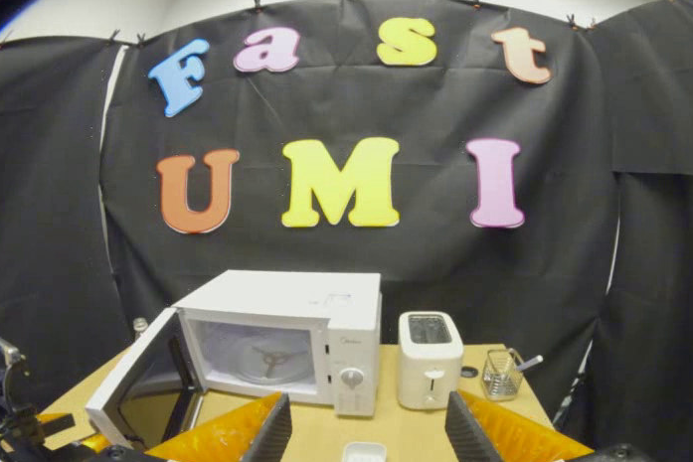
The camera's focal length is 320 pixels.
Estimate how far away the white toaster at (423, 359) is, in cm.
62.0
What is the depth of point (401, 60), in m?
0.799
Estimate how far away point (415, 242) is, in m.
0.933
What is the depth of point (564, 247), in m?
0.849
